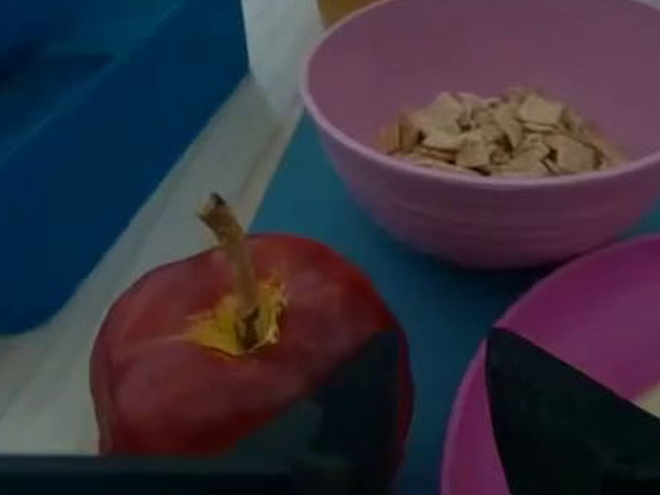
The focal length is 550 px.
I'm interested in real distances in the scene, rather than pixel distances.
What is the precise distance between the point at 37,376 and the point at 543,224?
192 mm

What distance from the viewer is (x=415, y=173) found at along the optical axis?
0.152m

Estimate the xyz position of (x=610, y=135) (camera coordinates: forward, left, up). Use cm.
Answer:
(22.5, -12.2, 4.9)

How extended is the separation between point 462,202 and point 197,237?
0.148m

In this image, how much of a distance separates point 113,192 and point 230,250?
0.553 feet

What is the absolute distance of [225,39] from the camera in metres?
0.342

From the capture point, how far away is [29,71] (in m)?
0.417

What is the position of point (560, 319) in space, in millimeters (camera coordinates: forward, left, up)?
(171, -76, -24)

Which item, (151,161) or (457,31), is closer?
(457,31)

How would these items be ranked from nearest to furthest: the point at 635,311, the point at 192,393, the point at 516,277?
the point at 192,393 < the point at 635,311 < the point at 516,277

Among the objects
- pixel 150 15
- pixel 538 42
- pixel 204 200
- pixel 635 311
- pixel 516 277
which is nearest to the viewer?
pixel 635 311

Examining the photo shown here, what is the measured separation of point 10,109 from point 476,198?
0.344m

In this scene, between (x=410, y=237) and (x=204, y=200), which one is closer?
(x=410, y=237)

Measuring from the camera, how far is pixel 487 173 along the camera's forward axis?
209mm

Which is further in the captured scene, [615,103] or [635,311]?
[615,103]

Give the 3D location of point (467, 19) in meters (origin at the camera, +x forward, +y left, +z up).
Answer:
(0.250, -0.065, 0.107)

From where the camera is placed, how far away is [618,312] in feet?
0.568

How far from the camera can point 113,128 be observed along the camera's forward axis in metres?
0.259

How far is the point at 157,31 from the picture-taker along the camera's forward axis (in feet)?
0.906

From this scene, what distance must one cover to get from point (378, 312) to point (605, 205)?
0.078 m

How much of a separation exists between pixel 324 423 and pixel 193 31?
28.6 centimetres

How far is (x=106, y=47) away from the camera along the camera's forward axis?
41.3 centimetres

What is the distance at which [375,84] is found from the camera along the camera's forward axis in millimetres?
248
